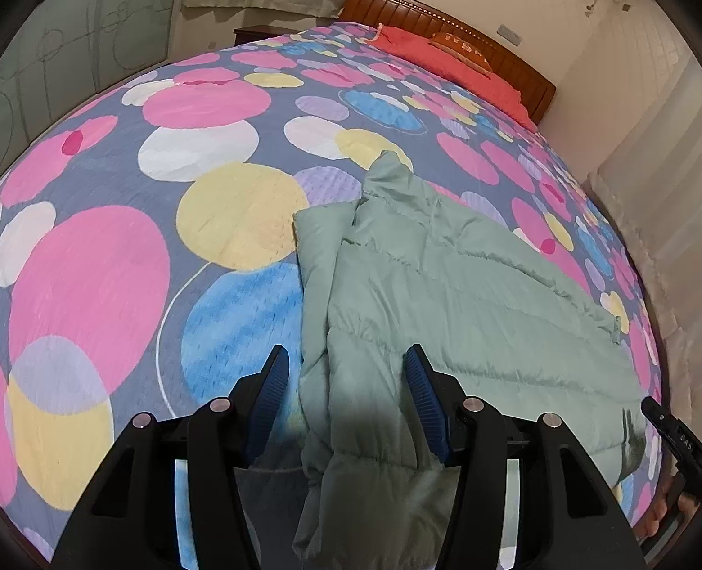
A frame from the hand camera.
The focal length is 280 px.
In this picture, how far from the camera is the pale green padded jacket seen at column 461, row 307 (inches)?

5.9 inches

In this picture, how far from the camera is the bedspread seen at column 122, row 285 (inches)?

5.1 inches

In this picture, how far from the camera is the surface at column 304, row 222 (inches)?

6.8 inches

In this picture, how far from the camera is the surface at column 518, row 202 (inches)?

15.8 inches

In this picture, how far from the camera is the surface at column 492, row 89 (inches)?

39.4 inches

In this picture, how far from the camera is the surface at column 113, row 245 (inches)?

5.4 inches

